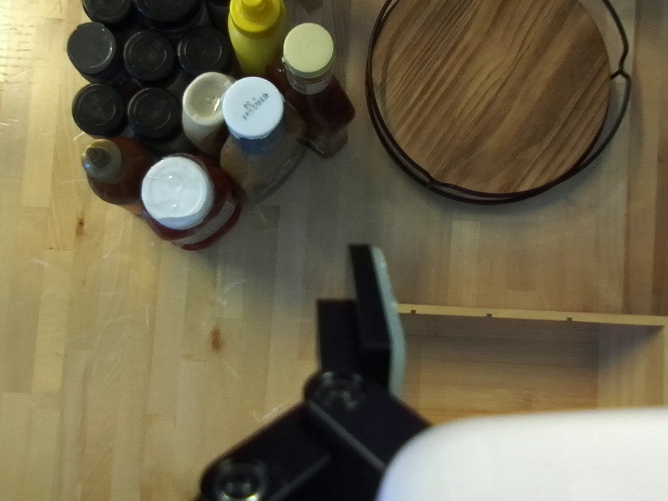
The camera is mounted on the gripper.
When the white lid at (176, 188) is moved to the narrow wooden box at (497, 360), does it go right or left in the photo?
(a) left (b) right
b
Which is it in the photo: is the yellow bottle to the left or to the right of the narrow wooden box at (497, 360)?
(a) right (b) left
b
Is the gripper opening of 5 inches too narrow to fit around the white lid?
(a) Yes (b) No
b
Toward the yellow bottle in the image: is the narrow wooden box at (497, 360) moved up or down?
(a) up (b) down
a
